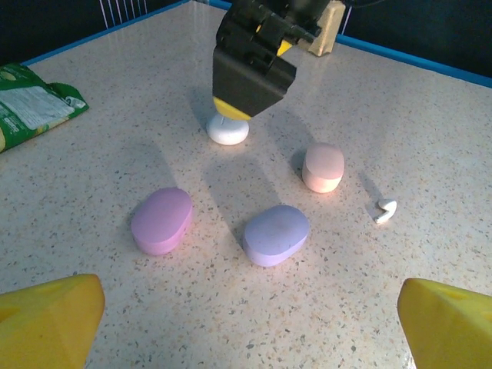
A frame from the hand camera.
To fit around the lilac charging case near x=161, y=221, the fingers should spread 4.2 cm.
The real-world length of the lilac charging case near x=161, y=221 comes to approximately 6.0 cm.
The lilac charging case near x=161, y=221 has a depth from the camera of 23.9 cm.
